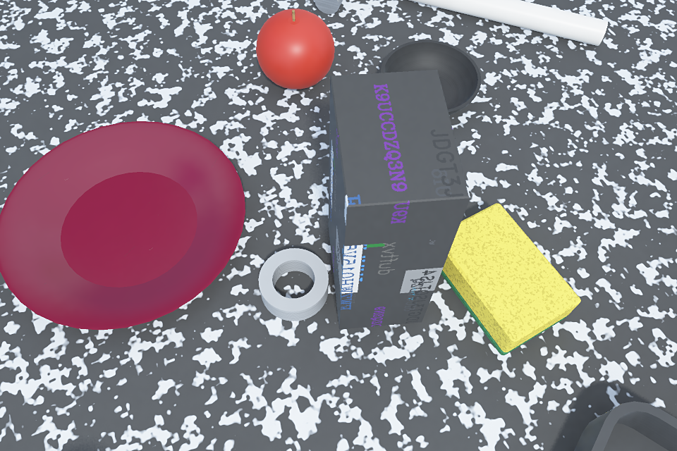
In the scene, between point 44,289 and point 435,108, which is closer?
point 435,108

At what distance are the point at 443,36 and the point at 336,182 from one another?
322mm

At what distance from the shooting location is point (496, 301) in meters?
0.418

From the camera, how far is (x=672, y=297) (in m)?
0.458

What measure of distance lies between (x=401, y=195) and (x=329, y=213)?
16.0cm

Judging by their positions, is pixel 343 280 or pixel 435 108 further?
pixel 343 280

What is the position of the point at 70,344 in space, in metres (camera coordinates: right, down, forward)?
(-0.197, 0.088, 0.429)

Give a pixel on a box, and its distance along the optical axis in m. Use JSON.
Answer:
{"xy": [391, 194], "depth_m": 0.294}

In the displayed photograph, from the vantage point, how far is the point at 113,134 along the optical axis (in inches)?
19.89

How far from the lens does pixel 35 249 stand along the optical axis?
0.456 metres

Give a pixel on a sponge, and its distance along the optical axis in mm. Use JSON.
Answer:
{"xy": [505, 280], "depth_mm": 426}

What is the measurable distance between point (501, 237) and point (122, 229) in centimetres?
30.2

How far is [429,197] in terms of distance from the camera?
11.56 inches

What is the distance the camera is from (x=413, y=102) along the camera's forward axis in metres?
0.326

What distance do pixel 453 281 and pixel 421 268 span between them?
0.097 m

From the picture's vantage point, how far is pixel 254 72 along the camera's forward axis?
0.573m

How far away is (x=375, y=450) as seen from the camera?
39.6cm

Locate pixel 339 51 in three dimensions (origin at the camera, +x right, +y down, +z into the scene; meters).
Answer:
(0.001, -0.176, 0.590)

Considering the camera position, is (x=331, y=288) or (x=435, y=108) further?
(x=331, y=288)
